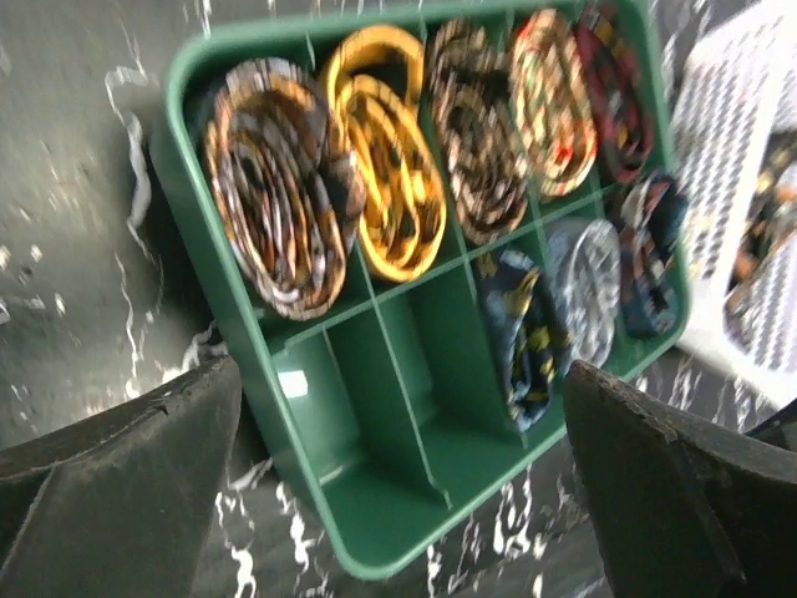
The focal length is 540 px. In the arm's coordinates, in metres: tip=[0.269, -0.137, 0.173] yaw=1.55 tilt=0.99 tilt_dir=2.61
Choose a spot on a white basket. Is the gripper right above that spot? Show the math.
White basket: at (782, 69)
Where the gripper would land: (258, 333)
Error right in the picture ~ 0.382 m
Error up in the picture ~ 0.181 m
Picture right, in the arm's axes = (cos(yaw), sin(yaw)) = (cos(1.55), sin(1.55)) = (0.021, 1.000)
Picture up, in the arm's axes = (-sin(yaw), cos(yaw)) = (-1.000, 0.021)
Move = error right * picture right + error up * picture up = 0.382 * (0.021, 1.000) + 0.181 * (-1.000, 0.021) = (-0.173, 0.386) m
Goal = tip + move = (0.269, -0.137) + (-0.173, 0.386) = (0.096, 0.249) m
Distance to move = sqrt((-0.173)**2 + 0.386**2) = 0.423 m
Lined up (within 0.02 m)? 0.423 >= 0.02, so no
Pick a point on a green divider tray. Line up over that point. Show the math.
Green divider tray: at (394, 441)
Where the gripper would land: (258, 333)
Error right in the picture ~ 0.078 m
Error up in the picture ~ -0.065 m
Picture right, in the arm's axes = (cos(yaw), sin(yaw)) = (cos(1.55), sin(1.55)) = (0.021, 1.000)
Picture up, in the arm's axes = (-sin(yaw), cos(yaw)) = (-1.000, 0.021)
Move = error right * picture right + error up * picture up = 0.078 * (0.021, 1.000) + (-0.065) * (-1.000, 0.021) = (0.067, 0.077) m
Goal = tip + move = (0.269, -0.137) + (0.067, 0.077) = (0.336, -0.060) m
Distance to move = sqrt(0.067**2 + 0.077**2) = 0.102 m
Already lined up (within 0.02 m)? 0.102 >= 0.02, so no
